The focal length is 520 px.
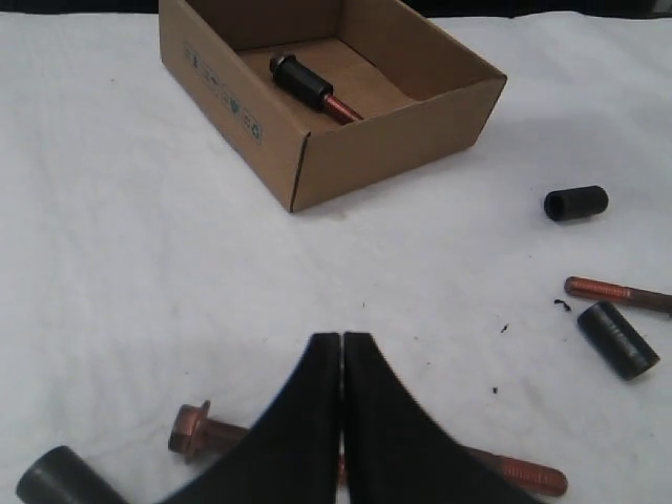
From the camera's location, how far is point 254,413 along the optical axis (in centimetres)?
18.8

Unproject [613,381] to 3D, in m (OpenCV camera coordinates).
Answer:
(0.123, 0.068, 0.233)

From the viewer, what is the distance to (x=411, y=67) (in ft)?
1.168

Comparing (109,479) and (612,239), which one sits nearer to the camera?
(109,479)

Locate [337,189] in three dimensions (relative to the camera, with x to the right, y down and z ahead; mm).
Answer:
(0, -21, 272)

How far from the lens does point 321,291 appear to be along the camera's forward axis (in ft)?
0.762

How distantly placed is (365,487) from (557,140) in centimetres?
35.4

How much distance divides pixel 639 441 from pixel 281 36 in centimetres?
31.6

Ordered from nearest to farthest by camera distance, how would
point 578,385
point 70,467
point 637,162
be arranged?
point 70,467
point 578,385
point 637,162

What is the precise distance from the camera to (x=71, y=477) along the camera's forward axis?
150 millimetres

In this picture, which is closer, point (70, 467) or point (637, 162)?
point (70, 467)

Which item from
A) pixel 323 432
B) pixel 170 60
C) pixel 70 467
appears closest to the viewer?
pixel 323 432

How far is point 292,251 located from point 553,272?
0.456 feet

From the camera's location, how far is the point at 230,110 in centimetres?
27.5

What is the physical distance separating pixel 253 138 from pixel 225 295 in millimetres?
87

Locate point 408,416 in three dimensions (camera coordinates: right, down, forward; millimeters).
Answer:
(11, 29, 81)

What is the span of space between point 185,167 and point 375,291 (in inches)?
4.62

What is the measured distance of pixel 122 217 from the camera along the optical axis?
0.774ft

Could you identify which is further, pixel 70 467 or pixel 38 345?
pixel 38 345

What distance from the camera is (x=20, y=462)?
16.1 centimetres

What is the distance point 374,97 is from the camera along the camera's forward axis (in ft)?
1.166

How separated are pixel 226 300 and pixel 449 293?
105mm

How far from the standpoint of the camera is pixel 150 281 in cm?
21.6
